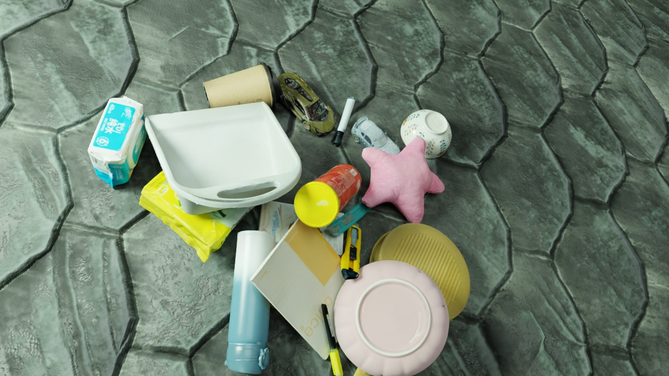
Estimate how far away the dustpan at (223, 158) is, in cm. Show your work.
Edge pixels: (161, 167), (295, 149)
Physical size parallel to the image plane ≈ 21.7 cm
Size in the image = sqrt((295 - 161)^2 + (167 - 149)^2) = 135 px
Focal length ≈ 480 px
Distance = focal length * physical size / size in the image = 480 * 21.7 / 135 = 77.2 cm
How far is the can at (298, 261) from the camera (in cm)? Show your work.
Edge pixels: (298, 220), (298, 311)
Physical size parallel to the image plane ≈ 15.4 cm
Size in the image = 311 - 220 = 91 px
Distance = focal length * physical size / size in the image = 480 * 15.4 / 91 = 81.2 cm
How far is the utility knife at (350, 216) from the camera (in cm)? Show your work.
Edge pixels: (329, 233), (366, 205)
Physical size parallel to the image plane ≈ 8.8 cm
Size in the image = sqrt((366 - 329)^2 + (233 - 205)^2) = 46 px
Distance = focal length * physical size / size in the image = 480 * 8.8 / 46 = 91.8 cm
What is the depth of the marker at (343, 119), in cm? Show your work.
Edge pixels: (352, 96), (334, 146)
Physical size parallel to the image plane ≈ 11.1 cm
Size in the image = sqrt((352 - 334)^2 + (146 - 96)^2) = 53 px
Distance = focal length * physical size / size in the image = 480 * 11.1 / 53 = 100.5 cm
